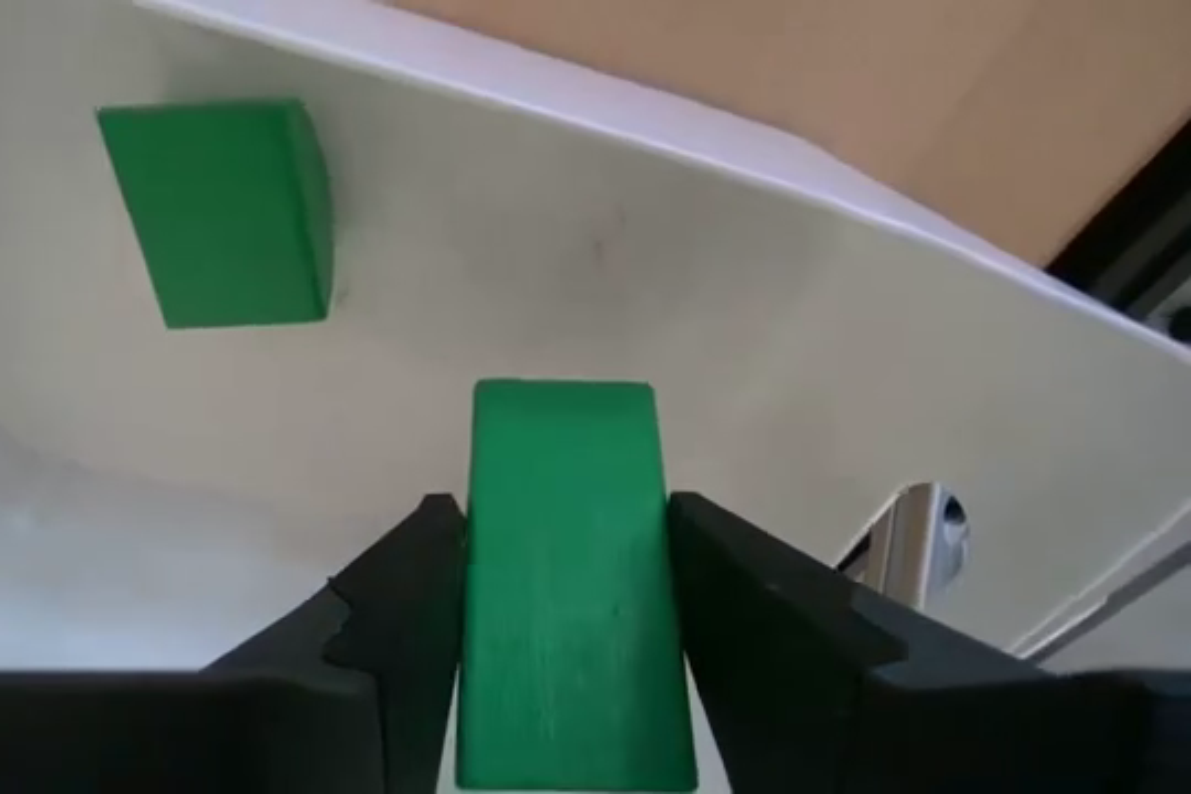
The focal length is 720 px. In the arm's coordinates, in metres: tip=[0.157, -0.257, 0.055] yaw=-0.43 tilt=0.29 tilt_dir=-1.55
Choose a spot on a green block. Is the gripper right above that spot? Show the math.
Green block: at (572, 578)
Spot straight below the gripper: (557, 529)
Error right in the picture ≈ -0.002 m
Error up in the picture ≈ 0.009 m, ignoring height (the point only appears below the landing spot because of the viewpoint)
Picture right, in the arm's axes = (cos(yaw), sin(yaw)) = (cos(-0.43), sin(-0.43)) = (0.909, -0.417)
Picture up, in the arm's axes = (-sin(yaw), cos(yaw)) = (0.417, 0.909)
Move = error right × picture right + error up × picture up = -0.002 × (0.909, -0.417) + 0.009 × (0.417, 0.909) = (0.002, 0.009) m
Goal = tip + move = (0.157, -0.257) + (0.002, 0.009) = (0.159, -0.248) m
Length of the move = √(0.002² + 0.009²) = 0.009 m
Lined up (within 0.02 m)? 0.009 < 0.02, so yes
